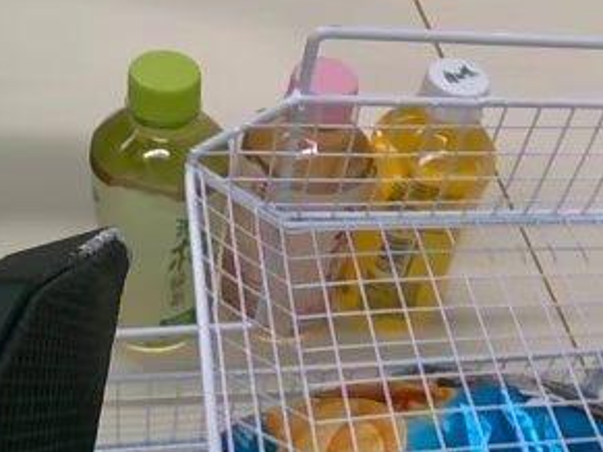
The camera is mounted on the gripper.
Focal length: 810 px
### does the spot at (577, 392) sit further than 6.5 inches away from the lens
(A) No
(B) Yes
B

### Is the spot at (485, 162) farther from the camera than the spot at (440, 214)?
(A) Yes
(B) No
A

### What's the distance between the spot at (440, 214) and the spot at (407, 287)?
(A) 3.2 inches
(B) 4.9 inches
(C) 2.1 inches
B

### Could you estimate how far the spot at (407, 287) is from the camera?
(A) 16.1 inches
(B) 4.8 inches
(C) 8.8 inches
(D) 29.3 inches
A

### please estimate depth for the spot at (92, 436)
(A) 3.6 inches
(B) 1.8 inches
A

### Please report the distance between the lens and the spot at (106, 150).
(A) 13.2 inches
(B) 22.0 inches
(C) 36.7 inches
A

